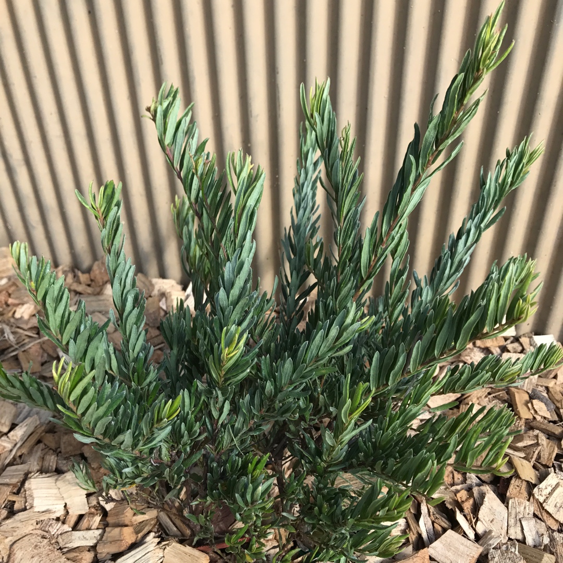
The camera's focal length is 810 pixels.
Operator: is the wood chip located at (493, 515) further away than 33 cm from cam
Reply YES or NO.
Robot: YES
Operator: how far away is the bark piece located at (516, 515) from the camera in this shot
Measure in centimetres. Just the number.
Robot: 59.9
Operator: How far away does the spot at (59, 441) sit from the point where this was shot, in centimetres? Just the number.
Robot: 65.2
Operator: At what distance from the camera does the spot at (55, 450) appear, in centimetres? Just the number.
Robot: 64.7
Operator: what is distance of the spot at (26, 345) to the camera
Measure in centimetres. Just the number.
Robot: 73.9
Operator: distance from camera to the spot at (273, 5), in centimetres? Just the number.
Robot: 63.9
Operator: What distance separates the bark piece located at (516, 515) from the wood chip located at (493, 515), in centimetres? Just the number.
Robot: 1.7
